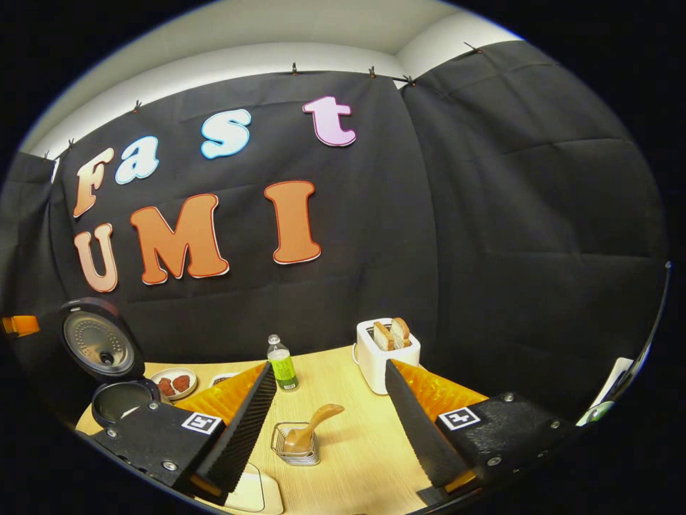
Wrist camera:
Work out how far point [424, 211] is from the camera's viewpoint. Use inches. Leave out the unit. Answer: 33.4
Compute the depth of point [144, 234] in camera coordinates. Use inches. Leave out the unit. Answer: 22.7
Where along the depth axis is point [435, 186], counting from the camera? Use inches. Leave out the unit. Answer: 32.5
What is the Euclidean distance between point [144, 234] and point [424, 211]? Use inches. Leave out the unit. Answer: 41.8
how far away is point [146, 365] from the camera in this shot
Use inches. Leave out the unit. Answer: 22.9
Find the depth of point [280, 257]. Use inches. Leave out the unit. Answer: 28.7
